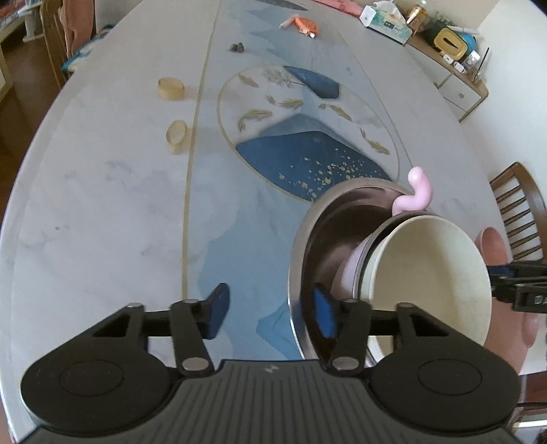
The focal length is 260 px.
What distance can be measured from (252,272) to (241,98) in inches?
8.01

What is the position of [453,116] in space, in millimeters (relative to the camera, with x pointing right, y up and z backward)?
(468, 284, -485)

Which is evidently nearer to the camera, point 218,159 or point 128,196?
point 128,196

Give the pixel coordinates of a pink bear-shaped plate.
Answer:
(492, 246)

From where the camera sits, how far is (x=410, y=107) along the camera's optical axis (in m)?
0.402

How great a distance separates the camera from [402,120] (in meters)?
0.367

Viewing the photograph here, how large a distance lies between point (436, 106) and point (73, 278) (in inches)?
28.09

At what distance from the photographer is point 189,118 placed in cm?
24.0

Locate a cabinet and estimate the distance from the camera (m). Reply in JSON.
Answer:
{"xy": [458, 85], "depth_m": 0.773}

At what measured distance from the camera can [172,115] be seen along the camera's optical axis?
0.235m

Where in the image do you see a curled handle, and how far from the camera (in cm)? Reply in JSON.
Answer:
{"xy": [417, 196], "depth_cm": 17.4}

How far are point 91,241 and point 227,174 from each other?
133 mm

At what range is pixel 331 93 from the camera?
1.085 ft

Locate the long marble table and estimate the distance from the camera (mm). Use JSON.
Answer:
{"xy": [102, 212], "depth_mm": 177}

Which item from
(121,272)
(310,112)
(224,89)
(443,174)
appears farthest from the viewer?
(443,174)

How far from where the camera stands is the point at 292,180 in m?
0.244

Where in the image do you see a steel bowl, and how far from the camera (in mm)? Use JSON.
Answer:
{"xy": [328, 218], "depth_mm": 171}

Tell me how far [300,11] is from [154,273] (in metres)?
0.699

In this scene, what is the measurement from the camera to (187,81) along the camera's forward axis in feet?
0.858

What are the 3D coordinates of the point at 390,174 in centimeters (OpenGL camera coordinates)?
(15.1, 6.7, -29.4)

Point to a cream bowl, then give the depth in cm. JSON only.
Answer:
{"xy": [430, 273], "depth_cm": 14.6}

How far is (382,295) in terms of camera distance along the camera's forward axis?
154mm

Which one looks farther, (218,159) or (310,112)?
(310,112)
